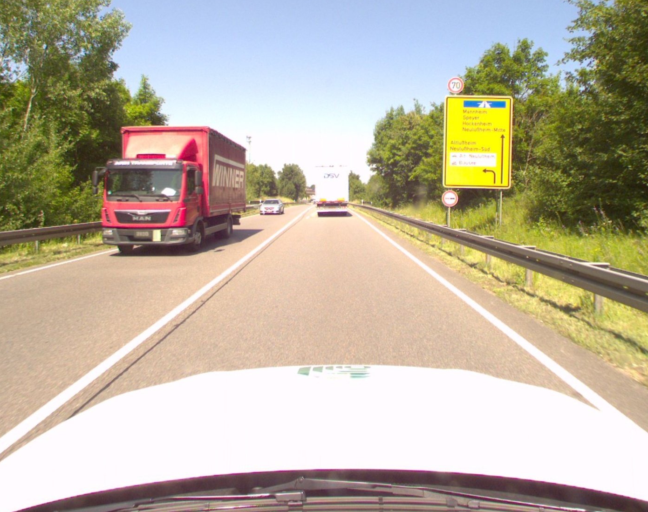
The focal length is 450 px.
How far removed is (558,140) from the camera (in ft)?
49.3

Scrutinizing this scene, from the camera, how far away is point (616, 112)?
1074 cm

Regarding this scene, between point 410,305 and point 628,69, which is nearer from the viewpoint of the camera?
point 410,305

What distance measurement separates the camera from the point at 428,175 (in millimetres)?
34560

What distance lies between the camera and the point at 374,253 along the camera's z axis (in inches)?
481

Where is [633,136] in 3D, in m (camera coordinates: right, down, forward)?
(7.63, -2.90, 10.77)

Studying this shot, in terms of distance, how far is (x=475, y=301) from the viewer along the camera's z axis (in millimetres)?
6592

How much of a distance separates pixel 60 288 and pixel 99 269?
222 centimetres

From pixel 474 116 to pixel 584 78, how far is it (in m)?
4.14

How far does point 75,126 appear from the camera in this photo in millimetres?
20314

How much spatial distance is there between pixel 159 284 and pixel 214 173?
6.74m

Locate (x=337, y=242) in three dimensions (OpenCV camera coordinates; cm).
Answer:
(47, -48, 1517)

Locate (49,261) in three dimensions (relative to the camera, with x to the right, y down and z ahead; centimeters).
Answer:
(-660, 8, 1103)

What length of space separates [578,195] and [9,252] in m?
16.8

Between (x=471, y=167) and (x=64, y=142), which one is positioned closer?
(x=471, y=167)

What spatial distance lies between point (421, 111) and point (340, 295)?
4940cm

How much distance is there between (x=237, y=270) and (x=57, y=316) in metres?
4.08

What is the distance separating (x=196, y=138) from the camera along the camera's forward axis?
14049mm

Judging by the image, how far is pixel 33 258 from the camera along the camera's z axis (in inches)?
433

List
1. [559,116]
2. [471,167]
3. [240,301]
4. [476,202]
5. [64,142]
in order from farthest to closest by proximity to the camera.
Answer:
[476,202] → [64,142] → [471,167] → [559,116] → [240,301]

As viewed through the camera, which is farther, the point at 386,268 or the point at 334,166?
the point at 334,166

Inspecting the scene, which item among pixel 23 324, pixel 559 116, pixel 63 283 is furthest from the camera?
pixel 559 116

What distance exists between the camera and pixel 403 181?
4393 cm
